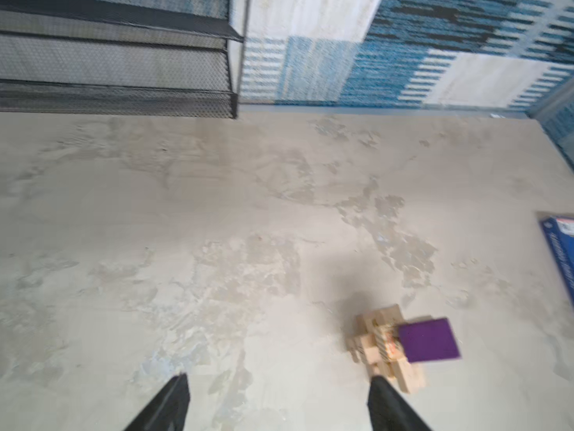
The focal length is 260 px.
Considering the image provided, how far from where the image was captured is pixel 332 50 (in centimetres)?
44.3

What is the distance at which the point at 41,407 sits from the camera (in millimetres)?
242

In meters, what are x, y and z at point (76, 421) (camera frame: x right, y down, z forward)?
(-0.201, 0.184, 0.245)

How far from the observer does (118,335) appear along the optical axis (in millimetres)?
280

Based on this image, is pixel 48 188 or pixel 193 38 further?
pixel 193 38

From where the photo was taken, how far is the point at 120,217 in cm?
33.1

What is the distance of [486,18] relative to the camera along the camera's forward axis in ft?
1.489

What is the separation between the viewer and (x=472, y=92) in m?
0.603

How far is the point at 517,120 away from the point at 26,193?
0.951m

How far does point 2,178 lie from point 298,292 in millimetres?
398

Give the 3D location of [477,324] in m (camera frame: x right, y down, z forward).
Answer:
(0.276, 0.147, 0.390)

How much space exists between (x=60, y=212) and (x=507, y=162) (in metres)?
0.792

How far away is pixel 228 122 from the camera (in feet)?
1.428

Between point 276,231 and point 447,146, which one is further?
point 447,146

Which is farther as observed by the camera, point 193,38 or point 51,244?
point 193,38

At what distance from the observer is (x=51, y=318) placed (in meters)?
0.271

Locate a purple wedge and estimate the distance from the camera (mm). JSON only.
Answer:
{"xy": [429, 339], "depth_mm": 231}

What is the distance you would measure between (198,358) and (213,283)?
0.078m
